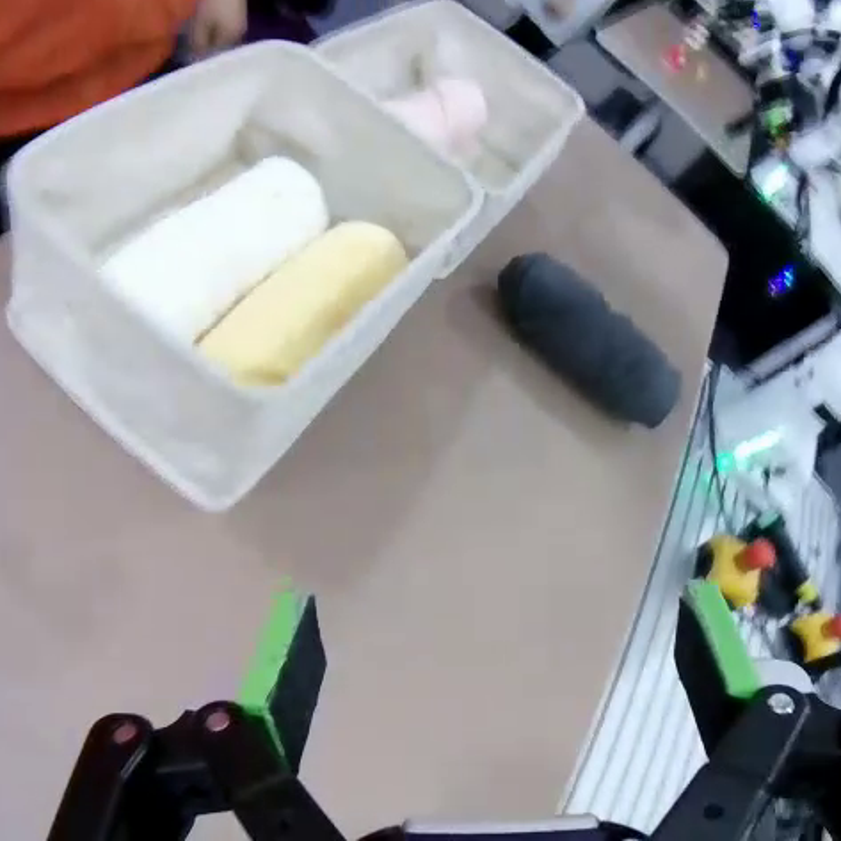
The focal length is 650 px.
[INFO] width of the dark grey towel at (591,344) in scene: 3.1 inches
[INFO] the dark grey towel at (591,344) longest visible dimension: 8.3 inches
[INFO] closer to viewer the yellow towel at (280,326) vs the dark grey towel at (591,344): the yellow towel
